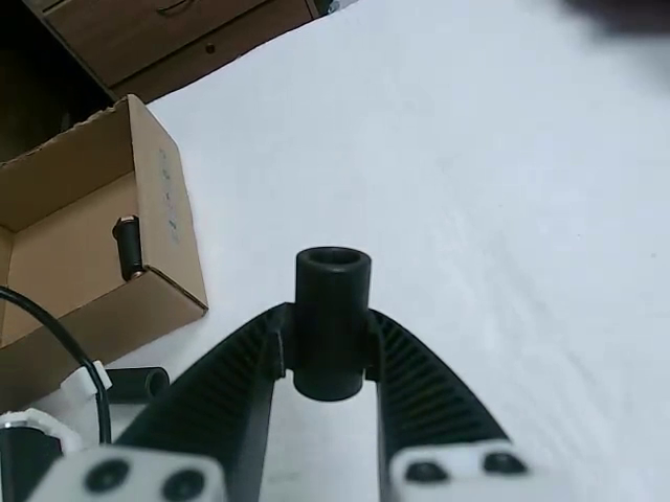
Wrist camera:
Of the two, the upright black sleeve at (x=332, y=304) and the box at (x=158, y=231), which one is farther back?
=> The box is more distant.
0.05 m of clearance, enough for the upright black sleeve at (x=332, y=304)? Answer yes or no.
=> Yes.
Give me a length estimate for the upright black sleeve at (x=332, y=304).
=> Best guess, 0.043 m.
